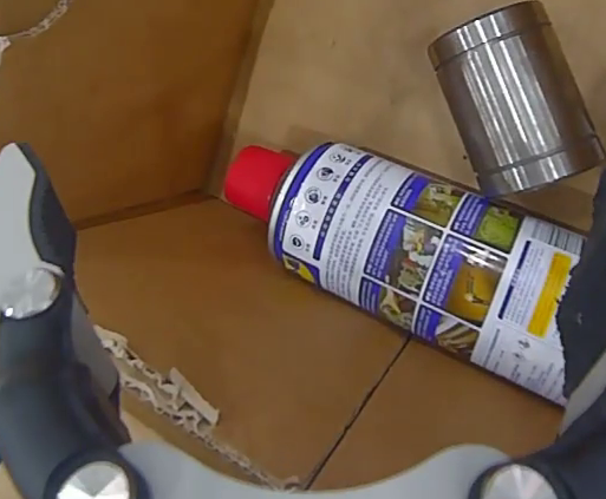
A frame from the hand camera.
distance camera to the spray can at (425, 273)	22.5 cm
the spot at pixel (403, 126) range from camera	28.0 cm
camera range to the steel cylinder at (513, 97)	20.6 cm
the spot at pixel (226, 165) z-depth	33.2 cm
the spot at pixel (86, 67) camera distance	22.0 cm
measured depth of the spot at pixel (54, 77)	21.0 cm
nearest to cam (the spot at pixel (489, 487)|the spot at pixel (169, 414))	the spot at pixel (489, 487)
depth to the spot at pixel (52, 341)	8.4 cm
